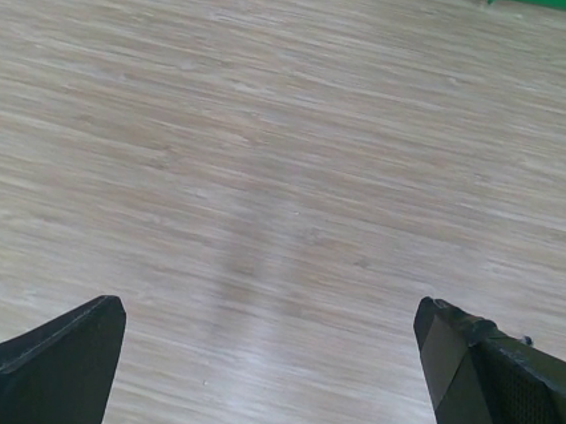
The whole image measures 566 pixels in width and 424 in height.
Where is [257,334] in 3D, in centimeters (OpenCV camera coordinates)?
(-1.6, 7.6, 32.0)

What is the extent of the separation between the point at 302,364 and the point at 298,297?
0.042 m

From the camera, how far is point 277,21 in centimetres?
34.0

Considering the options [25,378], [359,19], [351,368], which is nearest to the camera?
[25,378]

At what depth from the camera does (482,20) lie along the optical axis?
333mm

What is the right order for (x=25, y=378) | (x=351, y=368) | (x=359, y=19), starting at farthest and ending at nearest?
1. (x=359, y=19)
2. (x=351, y=368)
3. (x=25, y=378)

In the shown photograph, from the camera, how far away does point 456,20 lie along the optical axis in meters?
0.334

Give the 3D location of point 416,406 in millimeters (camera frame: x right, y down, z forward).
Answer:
(82, 119, 311)

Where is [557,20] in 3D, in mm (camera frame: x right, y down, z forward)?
(170, -118, 331)

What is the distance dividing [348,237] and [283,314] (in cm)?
6.3

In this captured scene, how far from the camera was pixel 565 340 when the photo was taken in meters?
0.310

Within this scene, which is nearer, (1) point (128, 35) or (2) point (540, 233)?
(2) point (540, 233)

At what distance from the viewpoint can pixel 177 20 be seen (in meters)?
0.343

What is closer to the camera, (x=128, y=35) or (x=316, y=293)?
(x=316, y=293)

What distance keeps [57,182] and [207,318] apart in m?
0.131

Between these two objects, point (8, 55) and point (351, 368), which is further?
point (8, 55)

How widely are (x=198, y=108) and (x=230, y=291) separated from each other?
0.118 m

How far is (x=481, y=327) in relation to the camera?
12.3cm

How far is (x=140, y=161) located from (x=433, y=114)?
0.187 meters

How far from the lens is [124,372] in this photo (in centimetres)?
32.2

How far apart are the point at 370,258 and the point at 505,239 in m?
0.083

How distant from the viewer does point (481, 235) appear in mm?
319

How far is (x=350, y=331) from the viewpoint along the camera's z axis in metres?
0.318
